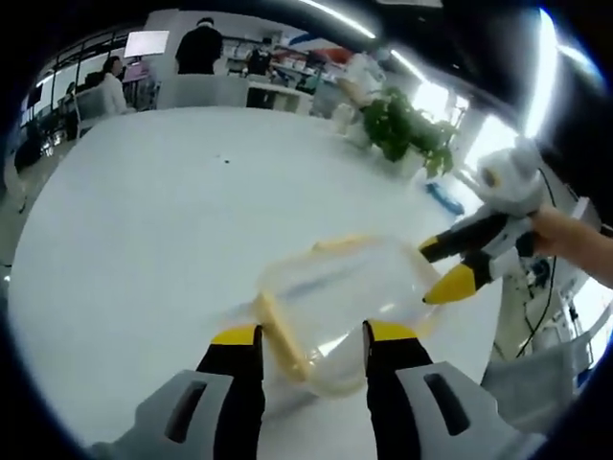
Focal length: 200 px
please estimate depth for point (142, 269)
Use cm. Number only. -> 15.8
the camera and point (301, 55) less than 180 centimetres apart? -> No.
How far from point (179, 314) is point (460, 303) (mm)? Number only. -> 416
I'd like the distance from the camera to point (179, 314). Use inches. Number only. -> 5.8
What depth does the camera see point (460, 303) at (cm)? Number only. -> 28.0
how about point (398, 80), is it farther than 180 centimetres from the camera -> Yes.
